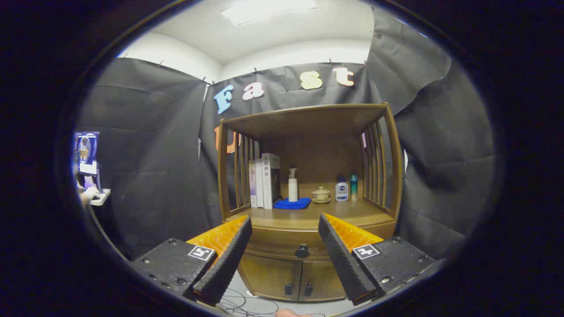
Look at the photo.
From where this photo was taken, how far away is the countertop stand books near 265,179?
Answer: 567 mm
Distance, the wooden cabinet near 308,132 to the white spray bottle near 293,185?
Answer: 285 mm
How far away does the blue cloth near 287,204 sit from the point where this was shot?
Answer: 559 mm
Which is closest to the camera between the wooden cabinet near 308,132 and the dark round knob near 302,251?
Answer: the dark round knob
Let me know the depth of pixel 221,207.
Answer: 397 mm
